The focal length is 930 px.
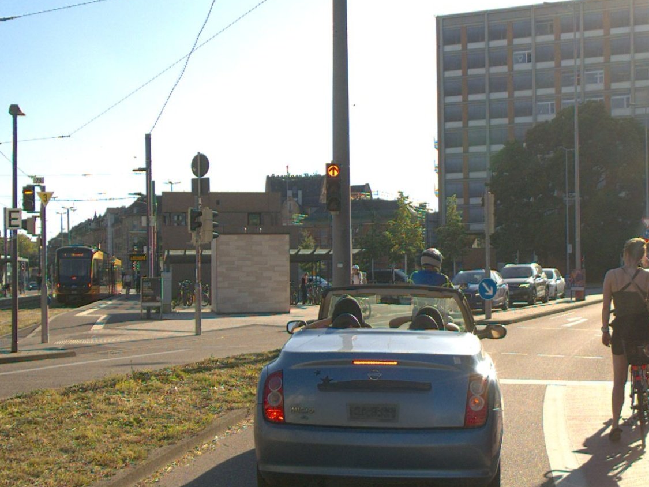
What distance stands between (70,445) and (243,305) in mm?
27137

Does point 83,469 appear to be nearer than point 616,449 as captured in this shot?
Yes

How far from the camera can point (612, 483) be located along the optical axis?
21.8ft

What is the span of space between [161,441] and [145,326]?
64.8ft

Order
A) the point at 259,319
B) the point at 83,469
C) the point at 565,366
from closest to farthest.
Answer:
the point at 83,469 → the point at 565,366 → the point at 259,319

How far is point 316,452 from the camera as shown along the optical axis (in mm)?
5728

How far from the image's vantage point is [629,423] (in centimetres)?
873

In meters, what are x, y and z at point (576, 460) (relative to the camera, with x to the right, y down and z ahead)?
(2.07, 1.71, 7.56)

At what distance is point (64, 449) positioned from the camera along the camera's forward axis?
723 cm

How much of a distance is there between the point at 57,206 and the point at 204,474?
15858mm

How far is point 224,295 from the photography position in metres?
34.5

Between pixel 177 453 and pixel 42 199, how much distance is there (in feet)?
51.2

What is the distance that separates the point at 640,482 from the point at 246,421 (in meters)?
4.04

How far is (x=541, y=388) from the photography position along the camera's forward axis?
39.9 ft

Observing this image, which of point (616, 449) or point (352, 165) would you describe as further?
point (352, 165)

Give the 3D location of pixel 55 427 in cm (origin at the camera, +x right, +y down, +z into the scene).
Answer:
(-242, 158, 847)

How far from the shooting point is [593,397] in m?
11.3

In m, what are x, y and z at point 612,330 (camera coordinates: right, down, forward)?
(2.73, 0.78, 8.70)

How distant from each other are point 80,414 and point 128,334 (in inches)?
632

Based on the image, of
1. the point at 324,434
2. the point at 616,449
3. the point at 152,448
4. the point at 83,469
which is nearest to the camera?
the point at 324,434

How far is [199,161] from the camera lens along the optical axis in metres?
24.9

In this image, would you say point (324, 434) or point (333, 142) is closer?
point (324, 434)

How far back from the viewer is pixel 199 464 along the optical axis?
7.42 meters
